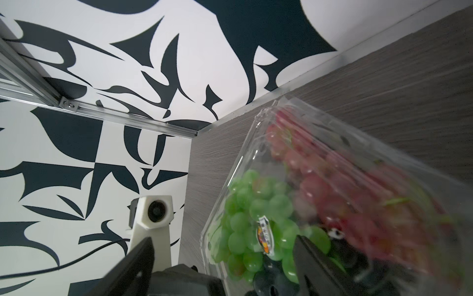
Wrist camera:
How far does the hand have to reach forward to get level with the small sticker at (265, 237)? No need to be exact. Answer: 24 mm.
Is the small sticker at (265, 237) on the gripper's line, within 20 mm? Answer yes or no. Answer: No.
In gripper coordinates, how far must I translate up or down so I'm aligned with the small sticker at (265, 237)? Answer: Down by 27 mm.
